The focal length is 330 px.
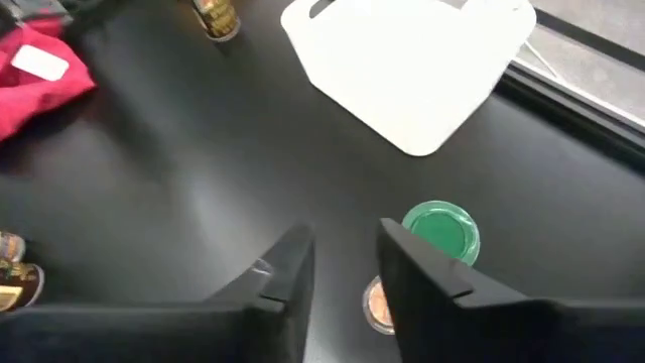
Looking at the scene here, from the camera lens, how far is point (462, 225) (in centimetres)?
18.5

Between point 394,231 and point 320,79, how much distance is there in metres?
0.284

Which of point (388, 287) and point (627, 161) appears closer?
point (388, 287)

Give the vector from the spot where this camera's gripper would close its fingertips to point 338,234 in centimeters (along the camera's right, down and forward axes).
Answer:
(0.6, 3.3, 19.9)

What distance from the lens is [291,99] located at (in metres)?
0.381

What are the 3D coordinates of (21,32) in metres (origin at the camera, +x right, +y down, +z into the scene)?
(-0.405, -0.198, 0.442)

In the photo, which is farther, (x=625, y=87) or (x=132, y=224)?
(x=625, y=87)

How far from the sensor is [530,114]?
1.054ft

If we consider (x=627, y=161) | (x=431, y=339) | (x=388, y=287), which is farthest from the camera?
(x=627, y=161)

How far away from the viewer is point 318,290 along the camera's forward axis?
29.0 centimetres

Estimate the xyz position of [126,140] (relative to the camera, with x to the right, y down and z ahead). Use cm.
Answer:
(-23.8, -4.7, 40.1)

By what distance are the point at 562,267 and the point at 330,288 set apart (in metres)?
0.191

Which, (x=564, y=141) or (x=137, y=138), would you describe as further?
(x=137, y=138)

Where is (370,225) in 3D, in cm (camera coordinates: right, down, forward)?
(4.6, 4.3, 30.5)

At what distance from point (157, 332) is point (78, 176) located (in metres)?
0.451

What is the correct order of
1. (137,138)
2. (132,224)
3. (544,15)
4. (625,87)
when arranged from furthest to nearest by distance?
(544,15)
(625,87)
(137,138)
(132,224)

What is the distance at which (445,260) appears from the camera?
75 mm

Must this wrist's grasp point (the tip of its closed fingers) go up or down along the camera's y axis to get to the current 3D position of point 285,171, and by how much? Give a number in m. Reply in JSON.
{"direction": "up", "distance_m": 0.026}

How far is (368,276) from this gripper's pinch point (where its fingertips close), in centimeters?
19.3

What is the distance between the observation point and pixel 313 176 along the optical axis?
1.103ft

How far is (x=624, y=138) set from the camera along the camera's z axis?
28.2 centimetres

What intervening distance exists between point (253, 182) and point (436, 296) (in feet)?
0.977

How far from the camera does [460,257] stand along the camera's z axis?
18.2 cm

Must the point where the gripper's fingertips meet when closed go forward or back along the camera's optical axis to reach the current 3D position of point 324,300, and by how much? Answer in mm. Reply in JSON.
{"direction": "forward", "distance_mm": 177}

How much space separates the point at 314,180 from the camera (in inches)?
13.14

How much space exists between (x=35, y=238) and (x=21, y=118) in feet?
0.538

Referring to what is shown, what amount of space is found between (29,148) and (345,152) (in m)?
0.417
